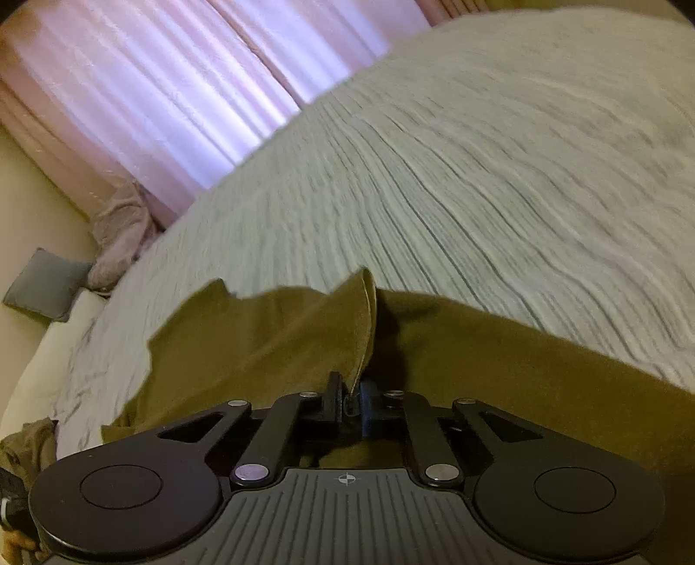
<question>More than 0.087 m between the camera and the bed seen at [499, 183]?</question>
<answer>yes</answer>
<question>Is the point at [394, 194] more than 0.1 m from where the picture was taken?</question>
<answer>yes</answer>
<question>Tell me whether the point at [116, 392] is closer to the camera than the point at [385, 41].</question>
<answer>yes</answer>
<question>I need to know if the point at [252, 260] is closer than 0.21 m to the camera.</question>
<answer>no</answer>
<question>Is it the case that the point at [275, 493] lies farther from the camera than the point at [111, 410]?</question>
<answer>no</answer>
